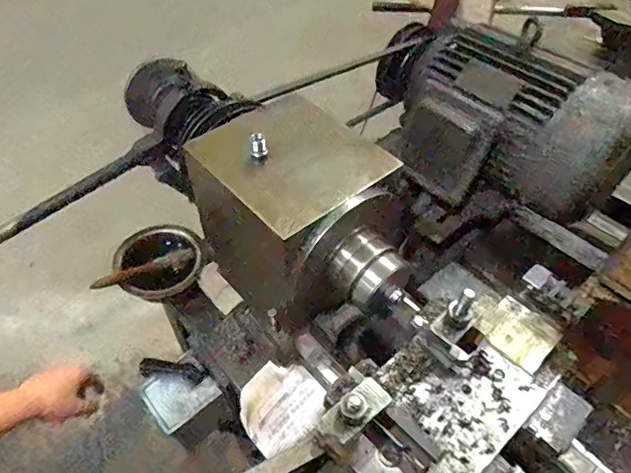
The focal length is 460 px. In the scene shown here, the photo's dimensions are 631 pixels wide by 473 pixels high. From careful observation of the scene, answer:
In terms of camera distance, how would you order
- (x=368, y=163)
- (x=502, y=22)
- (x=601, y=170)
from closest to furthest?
(x=368, y=163), (x=601, y=170), (x=502, y=22)

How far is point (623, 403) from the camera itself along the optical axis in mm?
580

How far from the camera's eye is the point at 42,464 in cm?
118.3

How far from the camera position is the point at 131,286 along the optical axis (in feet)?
2.144

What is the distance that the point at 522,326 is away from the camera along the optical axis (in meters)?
0.503

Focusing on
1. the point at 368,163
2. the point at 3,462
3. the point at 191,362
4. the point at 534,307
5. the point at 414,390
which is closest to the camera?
the point at 414,390

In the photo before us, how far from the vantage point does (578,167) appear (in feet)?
1.911

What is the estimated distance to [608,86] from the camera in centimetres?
57.8

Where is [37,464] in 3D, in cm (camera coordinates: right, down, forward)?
(-72.6, 59.6, 117.8)

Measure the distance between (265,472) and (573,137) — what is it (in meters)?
0.517

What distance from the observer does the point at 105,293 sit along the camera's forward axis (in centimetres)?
146.0

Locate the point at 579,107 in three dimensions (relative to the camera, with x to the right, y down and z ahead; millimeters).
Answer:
(323, -158, 581)

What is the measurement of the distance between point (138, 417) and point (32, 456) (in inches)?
10.65

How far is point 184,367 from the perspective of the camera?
67.9cm

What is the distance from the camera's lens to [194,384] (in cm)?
68.0

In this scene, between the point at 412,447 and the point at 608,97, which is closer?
the point at 412,447

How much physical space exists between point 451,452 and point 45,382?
46.6 centimetres

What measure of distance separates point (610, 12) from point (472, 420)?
1.097m

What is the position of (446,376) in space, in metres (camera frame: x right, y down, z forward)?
(0.118, 0.127, 0.422)

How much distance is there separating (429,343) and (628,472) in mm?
359

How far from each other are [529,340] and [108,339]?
4.511 ft

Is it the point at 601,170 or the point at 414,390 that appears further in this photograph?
the point at 601,170

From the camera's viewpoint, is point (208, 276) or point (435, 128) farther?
point (208, 276)
